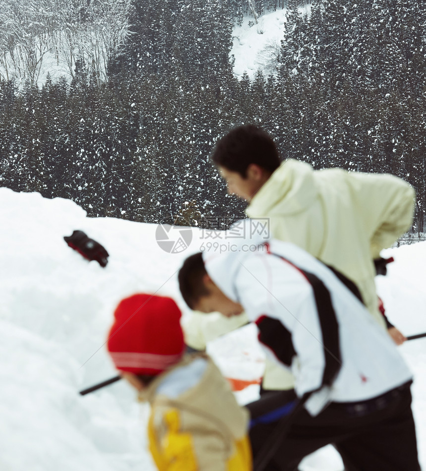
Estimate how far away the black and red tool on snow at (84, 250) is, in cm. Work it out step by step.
Edge pixels: (64, 236), (105, 266)
True size ≈ 31.0 cm
Size in the image = √((105 − 64)² + (266 − 236)²) = 51 px
Focal length ≈ 1480 px
Distance = focal length × true size / size in the image = 1480 × 31.0 / 51 = 899.6 cm
